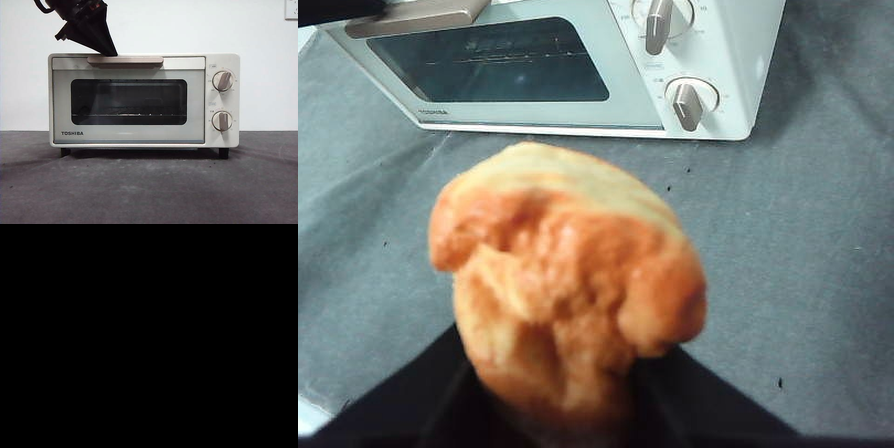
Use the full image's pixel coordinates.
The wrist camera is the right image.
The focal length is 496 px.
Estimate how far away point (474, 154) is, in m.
0.539
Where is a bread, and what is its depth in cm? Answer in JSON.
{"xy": [569, 275], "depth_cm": 7.7}
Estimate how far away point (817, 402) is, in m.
0.285
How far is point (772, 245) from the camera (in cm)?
34.4
